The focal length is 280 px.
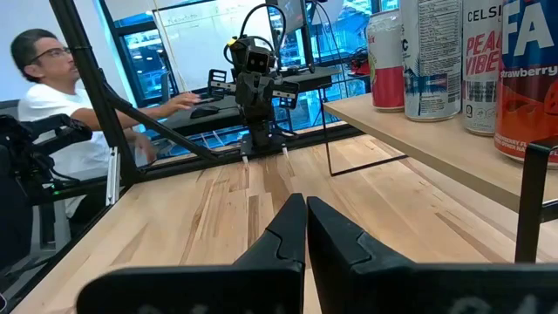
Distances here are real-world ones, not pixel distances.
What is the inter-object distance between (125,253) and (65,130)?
0.660 meters

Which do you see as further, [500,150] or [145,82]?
[145,82]

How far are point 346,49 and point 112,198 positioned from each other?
131.00 inches

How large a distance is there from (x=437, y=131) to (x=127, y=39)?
4007 mm

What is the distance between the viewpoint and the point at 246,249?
15.83 inches

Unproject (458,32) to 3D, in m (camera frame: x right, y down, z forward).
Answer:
(0.169, -0.122, 0.273)

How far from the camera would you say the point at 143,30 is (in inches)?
133.59

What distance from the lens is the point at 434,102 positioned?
295 millimetres

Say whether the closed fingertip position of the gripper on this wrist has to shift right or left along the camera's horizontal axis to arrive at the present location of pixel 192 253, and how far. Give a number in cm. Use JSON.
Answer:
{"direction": "left", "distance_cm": 14.8}

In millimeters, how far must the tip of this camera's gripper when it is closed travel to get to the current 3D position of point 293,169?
533

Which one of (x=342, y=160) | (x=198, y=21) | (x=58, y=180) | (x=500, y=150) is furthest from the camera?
(x=198, y=21)

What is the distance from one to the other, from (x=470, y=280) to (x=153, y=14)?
12.975ft

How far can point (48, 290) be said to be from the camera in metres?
0.396

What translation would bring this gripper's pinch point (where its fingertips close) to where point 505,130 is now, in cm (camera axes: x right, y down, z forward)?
(13.6, -3.6, 7.6)

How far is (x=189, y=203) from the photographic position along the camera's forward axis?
0.576 metres

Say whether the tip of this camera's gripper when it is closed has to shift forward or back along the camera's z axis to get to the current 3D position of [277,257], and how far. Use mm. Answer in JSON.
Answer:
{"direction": "back", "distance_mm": 48}

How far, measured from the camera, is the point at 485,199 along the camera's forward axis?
40.2 cm

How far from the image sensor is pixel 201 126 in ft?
3.778

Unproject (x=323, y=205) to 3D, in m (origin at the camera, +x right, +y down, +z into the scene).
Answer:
(0.013, 0.016, 0.094)

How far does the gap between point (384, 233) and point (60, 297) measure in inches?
17.43

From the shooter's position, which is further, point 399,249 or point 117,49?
point 117,49

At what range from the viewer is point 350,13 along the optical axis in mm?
3340

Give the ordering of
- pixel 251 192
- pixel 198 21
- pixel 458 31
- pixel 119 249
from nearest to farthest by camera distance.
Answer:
1. pixel 458 31
2. pixel 119 249
3. pixel 251 192
4. pixel 198 21

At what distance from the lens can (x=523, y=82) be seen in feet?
0.544

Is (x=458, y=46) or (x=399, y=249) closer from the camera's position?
(x=458, y=46)

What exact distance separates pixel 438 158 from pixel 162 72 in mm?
3833

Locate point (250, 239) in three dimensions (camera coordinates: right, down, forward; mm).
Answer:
(-51, 123, 423)
